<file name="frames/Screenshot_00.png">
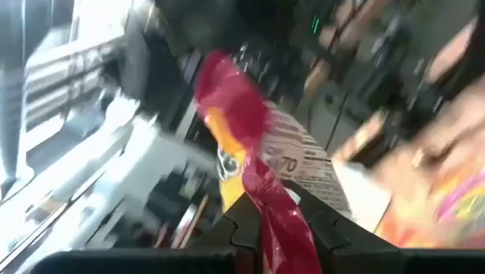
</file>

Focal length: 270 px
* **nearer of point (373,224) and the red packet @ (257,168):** red packet @ (257,168)
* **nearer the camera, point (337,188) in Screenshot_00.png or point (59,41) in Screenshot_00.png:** point (337,188) in Screenshot_00.png
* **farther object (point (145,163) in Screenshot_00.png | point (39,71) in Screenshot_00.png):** point (145,163) in Screenshot_00.png
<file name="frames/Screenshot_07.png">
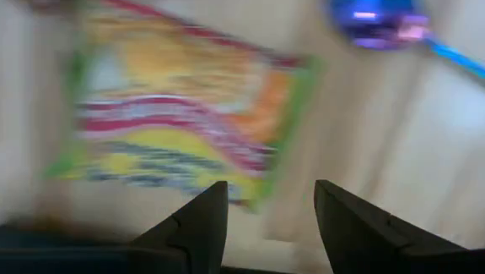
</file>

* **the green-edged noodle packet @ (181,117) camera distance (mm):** 147
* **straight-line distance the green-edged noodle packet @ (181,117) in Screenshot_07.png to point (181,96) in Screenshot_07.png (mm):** 11
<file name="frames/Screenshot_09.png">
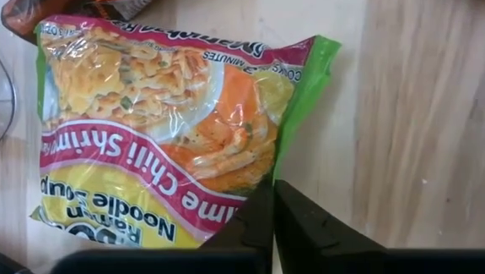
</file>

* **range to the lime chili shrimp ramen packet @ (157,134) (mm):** 104
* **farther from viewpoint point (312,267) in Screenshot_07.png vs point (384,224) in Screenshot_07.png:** point (312,267) in Screenshot_07.png
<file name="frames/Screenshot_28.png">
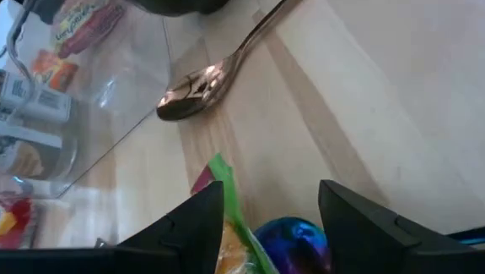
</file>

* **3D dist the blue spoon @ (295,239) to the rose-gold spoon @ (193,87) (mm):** 123
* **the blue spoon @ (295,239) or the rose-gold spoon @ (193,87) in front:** blue spoon
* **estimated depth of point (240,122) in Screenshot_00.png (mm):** 95
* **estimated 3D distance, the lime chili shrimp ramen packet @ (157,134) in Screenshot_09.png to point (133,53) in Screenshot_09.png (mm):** 34
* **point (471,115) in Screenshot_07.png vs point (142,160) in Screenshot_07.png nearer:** point (142,160) in Screenshot_07.png
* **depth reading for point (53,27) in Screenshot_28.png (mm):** 380
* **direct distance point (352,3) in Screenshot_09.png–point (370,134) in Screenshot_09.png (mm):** 51
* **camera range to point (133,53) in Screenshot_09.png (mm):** 108
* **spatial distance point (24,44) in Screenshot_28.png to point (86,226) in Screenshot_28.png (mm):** 405
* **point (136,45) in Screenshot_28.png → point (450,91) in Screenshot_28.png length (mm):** 303
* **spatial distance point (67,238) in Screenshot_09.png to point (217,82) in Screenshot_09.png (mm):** 163
